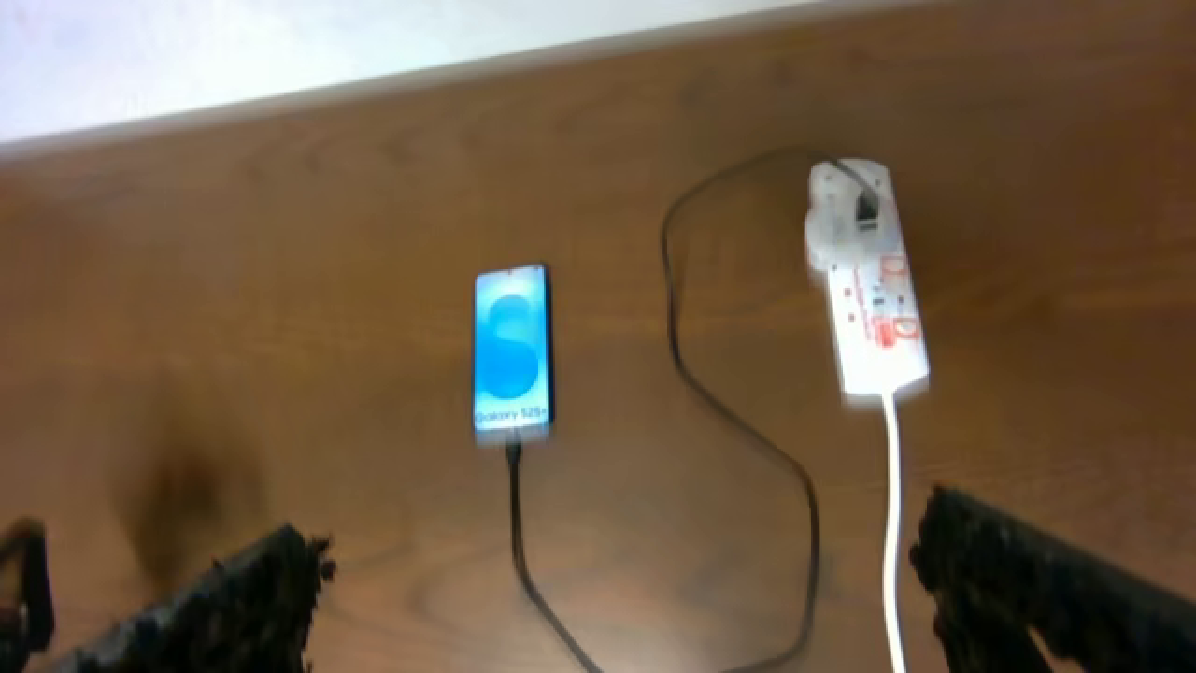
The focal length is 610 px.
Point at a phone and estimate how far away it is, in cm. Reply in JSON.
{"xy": [512, 339], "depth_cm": 56.7}
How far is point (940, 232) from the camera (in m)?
0.520
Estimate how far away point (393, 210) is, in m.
0.658
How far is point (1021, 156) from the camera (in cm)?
52.6
